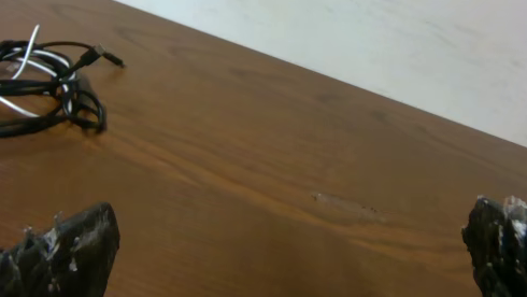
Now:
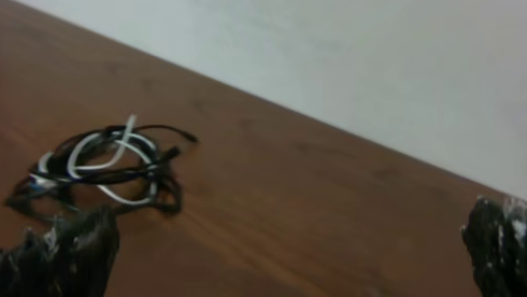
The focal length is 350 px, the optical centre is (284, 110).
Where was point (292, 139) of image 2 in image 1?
[229, 66]
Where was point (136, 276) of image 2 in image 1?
[52, 192]
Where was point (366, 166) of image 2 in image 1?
[306, 91]
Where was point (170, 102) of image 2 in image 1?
[87, 28]
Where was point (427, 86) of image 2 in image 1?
[365, 10]
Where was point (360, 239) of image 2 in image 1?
[304, 152]
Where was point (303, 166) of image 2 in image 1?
[243, 90]
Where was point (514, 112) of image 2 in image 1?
[445, 34]
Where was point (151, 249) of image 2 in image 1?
[70, 166]
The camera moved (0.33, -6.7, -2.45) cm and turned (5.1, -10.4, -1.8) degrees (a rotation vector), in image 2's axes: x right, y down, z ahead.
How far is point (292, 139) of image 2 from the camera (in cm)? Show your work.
In image 1: (229, 66)
Lens distortion: small
With the camera's turn undone = (229, 66) rotated by (-5.1, 10.4, 1.8) degrees = (294, 97)
Shift in y = 97 − 139 = -42 px
Pixels from centre = 97 − 110 = -13 px
Depth = (focal length × move down − pixels from centre × move ahead) / shift = (350 × (-6.7) − (-13) × (-2.45)) / (-42) = (-2345 − 31.85) / (-42) = -2376.85 / (-42) = 56.6 cm
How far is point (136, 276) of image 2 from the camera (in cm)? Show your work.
In image 1: (52, 192)
Lens distortion: small
With the camera's turn undone = (52, 192) rotated by (-5.1, 10.4, 1.8) degrees = (128, 210)
Shift in y = 210 − 276 = -66 px
Pixels from centre = 210 − 110 = 100 px
Depth = (focal length × move down − pixels from centre × move ahead) / shift = (350 × (-6.7) − 100 × (-2.45)) / (-66) = (-2345 − (-245)) / (-66) = -2100 / (-66) = 31.8 cm
